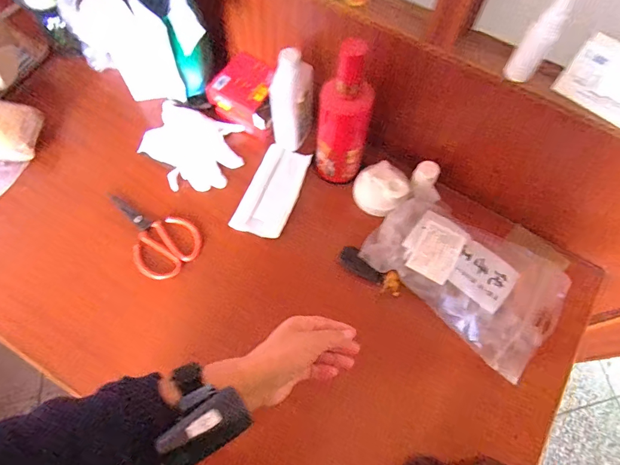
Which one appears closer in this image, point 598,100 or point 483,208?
point 598,100

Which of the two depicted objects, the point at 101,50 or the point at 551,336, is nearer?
the point at 551,336

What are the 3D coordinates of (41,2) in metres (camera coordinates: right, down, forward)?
(-0.514, -0.441, 0.725)

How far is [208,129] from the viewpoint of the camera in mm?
676

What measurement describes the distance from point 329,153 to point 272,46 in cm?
21.9

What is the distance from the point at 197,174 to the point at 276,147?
0.487ft

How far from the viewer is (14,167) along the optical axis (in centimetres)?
66.0

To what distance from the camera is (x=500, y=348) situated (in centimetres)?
54.7

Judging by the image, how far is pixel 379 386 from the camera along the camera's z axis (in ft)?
2.091

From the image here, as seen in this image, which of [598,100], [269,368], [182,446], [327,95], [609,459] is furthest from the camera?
[609,459]

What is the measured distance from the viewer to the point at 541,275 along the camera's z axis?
56.8 cm

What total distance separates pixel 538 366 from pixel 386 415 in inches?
9.64

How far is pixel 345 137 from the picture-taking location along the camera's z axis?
0.580 meters

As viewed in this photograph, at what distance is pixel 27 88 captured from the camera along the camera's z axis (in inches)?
29.41

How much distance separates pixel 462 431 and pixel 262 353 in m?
0.376

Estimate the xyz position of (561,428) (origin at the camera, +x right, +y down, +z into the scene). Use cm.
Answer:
(76.3, 59.5, 115.2)

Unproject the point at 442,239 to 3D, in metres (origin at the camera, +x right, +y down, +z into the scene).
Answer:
(0.192, 0.010, 0.550)

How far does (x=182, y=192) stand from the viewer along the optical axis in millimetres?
647

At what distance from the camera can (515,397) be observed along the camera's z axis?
0.529 meters

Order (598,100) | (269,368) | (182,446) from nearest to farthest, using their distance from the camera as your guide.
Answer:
(182,446) < (269,368) < (598,100)

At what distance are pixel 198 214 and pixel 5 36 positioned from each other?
1.757ft

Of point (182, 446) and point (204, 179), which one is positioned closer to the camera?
point (182, 446)

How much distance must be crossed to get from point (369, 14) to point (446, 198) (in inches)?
12.87
